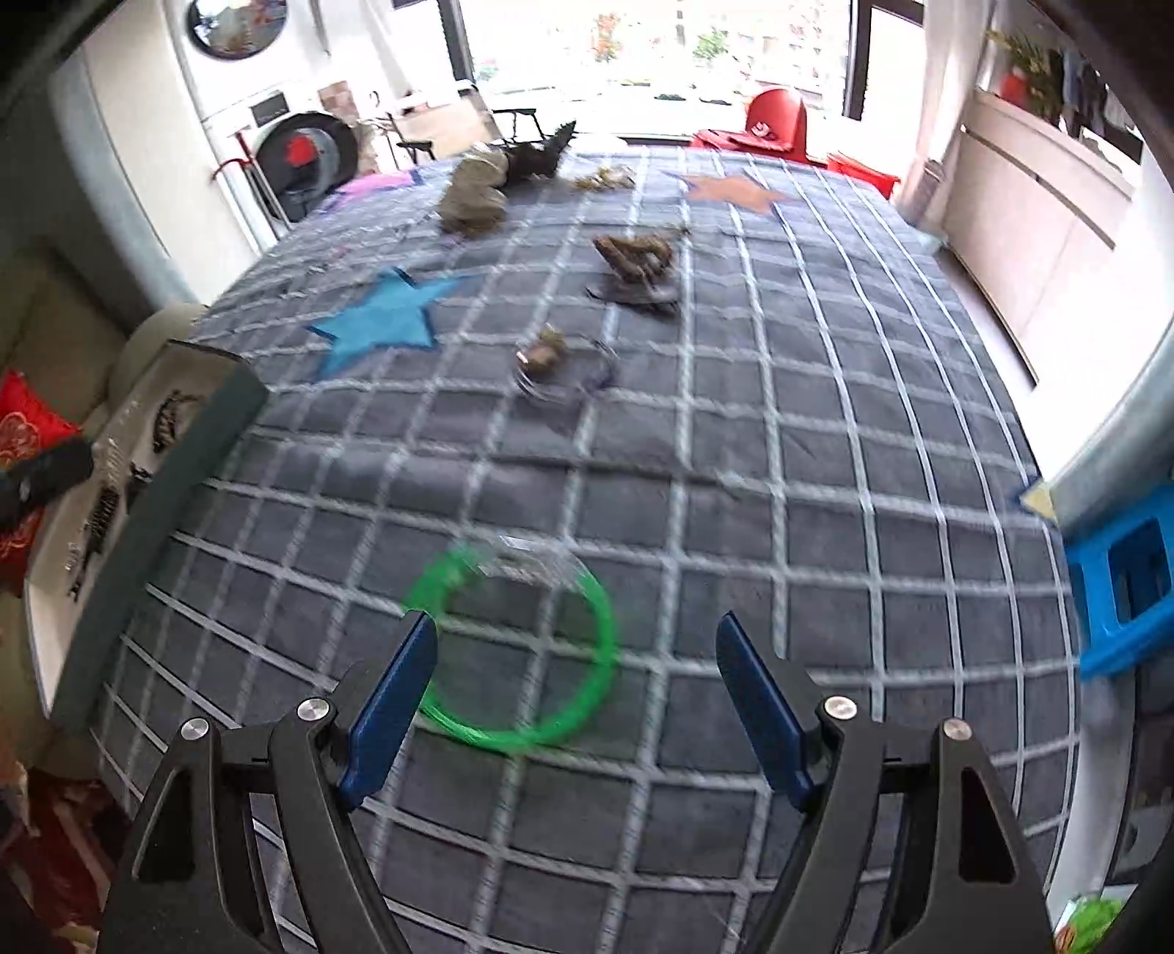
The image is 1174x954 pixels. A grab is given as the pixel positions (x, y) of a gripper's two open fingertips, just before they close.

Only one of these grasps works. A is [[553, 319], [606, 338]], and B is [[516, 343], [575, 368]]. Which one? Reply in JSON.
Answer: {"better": "B", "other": "misses"}

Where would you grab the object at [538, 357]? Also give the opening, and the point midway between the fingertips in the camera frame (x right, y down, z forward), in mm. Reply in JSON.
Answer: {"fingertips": [[520, 342], [571, 369]], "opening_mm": 38, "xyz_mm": [-15, -76, 228]}

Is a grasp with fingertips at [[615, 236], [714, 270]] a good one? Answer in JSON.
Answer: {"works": false, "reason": "slips"}

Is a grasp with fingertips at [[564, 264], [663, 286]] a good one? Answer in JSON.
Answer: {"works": false, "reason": "slips"}

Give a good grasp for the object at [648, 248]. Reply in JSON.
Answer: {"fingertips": [[590, 247], [687, 283]]}

